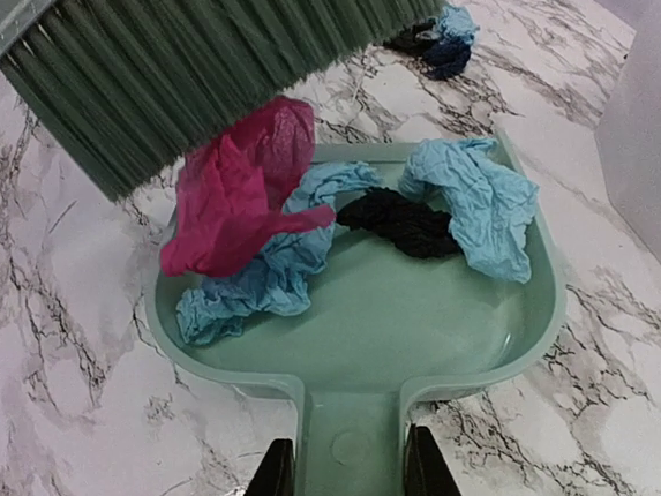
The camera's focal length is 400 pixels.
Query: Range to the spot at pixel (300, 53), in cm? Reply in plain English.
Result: From the viewpoint of this photo, the spot at pixel (300, 53) is 10.2cm away.
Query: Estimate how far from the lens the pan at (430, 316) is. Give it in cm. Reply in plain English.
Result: The estimated depth of the pan at (430, 316) from the camera is 14.0cm.
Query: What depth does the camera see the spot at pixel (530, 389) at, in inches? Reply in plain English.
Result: The spot at pixel (530, 389) appears at a camera distance of 6.5in.
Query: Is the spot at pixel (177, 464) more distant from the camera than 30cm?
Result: no
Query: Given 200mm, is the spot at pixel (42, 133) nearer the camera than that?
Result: no
